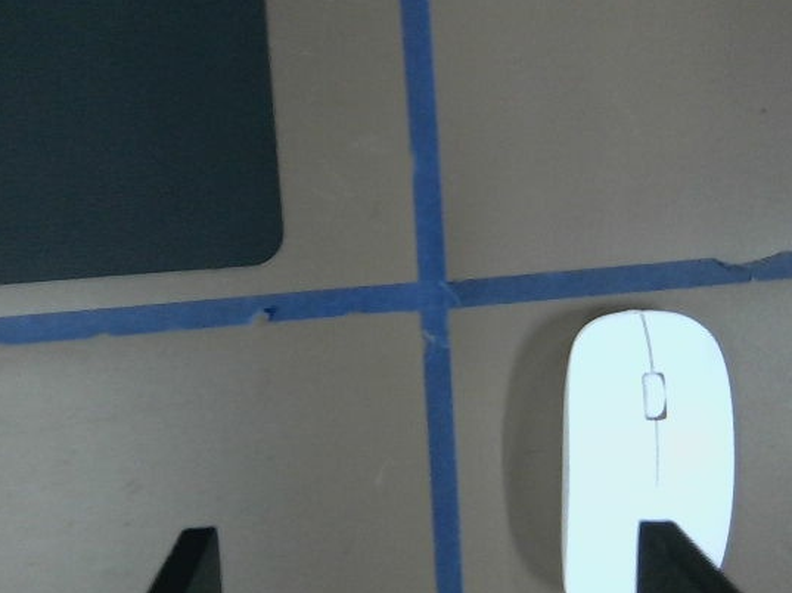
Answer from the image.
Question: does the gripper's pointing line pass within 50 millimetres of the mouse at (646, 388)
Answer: nope

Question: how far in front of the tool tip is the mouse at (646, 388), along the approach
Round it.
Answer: The mouse at (646, 388) is 0.07 metres ahead.

